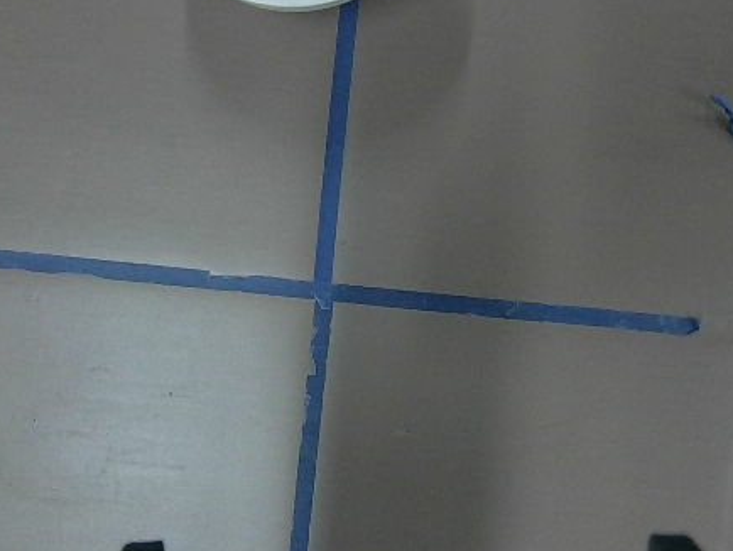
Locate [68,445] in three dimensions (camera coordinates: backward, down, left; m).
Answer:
(-0.427, 0.094, 0.165)

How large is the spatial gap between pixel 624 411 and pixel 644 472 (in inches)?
1.43

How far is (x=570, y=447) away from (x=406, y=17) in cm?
25.2

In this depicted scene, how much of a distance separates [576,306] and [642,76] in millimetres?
130

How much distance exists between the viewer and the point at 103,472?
429 millimetres

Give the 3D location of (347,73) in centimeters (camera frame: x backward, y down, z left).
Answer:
(-42.4, -10.9, 1.1)

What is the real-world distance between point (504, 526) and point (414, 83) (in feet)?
0.819

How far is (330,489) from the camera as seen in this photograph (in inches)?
17.13

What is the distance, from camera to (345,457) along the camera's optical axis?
435mm

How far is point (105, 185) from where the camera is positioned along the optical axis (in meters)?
0.421

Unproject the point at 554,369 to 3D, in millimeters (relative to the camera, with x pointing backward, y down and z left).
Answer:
(-437, 52, -104)

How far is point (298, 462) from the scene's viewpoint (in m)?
0.434

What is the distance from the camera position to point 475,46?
16.78 inches

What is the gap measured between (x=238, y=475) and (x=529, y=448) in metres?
0.162

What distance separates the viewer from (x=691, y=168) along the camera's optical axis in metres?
0.434

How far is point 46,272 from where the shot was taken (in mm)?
422

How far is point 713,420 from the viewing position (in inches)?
17.37

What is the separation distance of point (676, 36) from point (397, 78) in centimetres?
15.3
